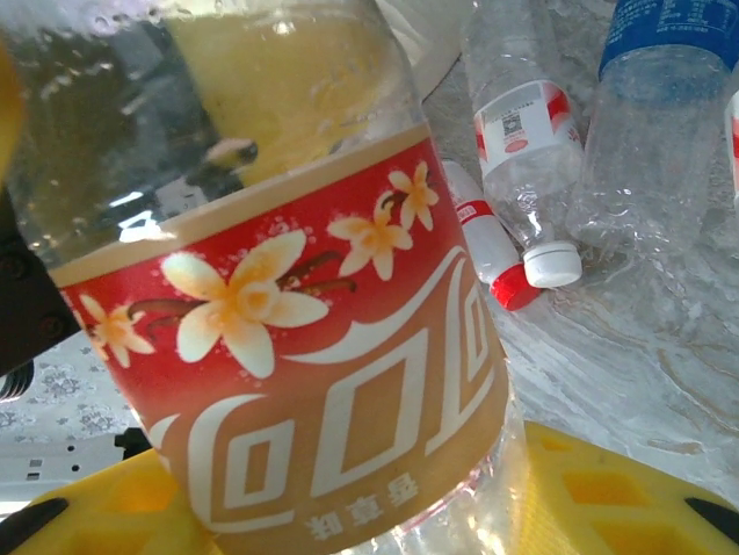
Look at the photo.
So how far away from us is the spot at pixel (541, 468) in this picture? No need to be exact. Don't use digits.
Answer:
Seven centimetres
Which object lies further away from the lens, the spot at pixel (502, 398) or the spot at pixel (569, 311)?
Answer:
The spot at pixel (569, 311)
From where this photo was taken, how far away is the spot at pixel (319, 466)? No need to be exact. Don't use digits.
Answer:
Six centimetres
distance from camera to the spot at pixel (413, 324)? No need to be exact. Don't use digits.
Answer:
Six centimetres
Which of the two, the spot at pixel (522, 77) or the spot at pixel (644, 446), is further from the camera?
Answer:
The spot at pixel (522, 77)
